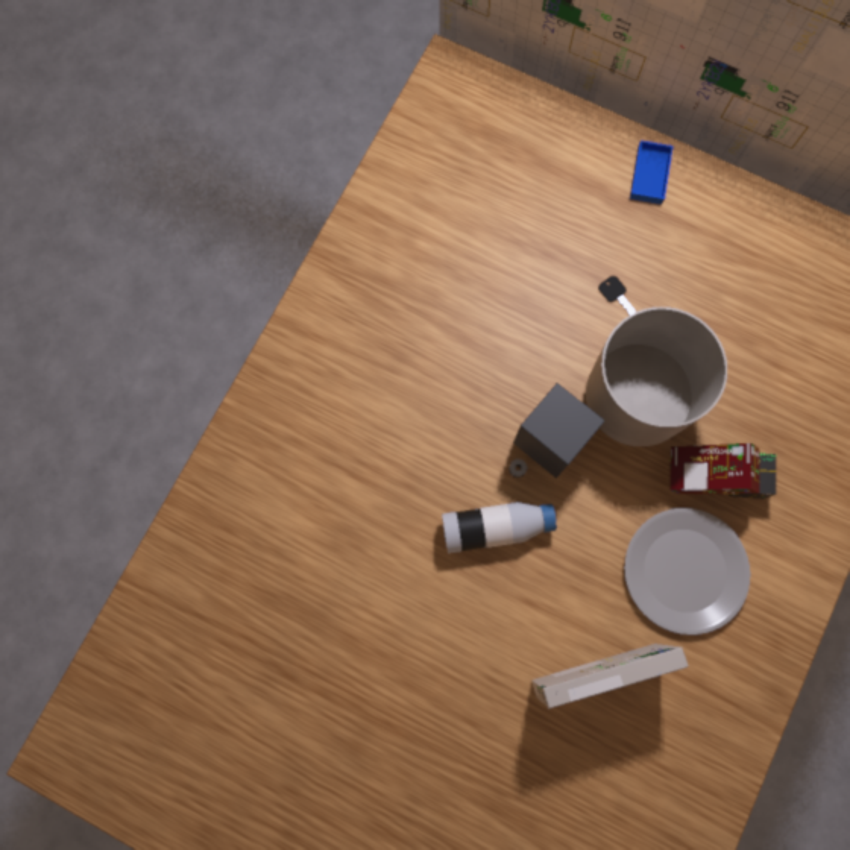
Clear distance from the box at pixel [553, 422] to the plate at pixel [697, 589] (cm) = 10
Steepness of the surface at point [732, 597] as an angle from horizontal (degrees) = 23
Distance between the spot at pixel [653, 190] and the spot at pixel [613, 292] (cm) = 14
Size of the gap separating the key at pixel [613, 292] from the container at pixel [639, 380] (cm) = 4
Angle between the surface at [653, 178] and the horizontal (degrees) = 0
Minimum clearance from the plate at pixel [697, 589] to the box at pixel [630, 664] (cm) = 2
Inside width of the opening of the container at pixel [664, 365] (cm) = 12
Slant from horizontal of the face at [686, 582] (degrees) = 0
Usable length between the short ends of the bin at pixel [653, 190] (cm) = 7
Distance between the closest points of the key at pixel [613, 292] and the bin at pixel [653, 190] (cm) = 10
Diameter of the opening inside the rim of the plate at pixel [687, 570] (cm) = 13
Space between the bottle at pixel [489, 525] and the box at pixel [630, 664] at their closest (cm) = 14
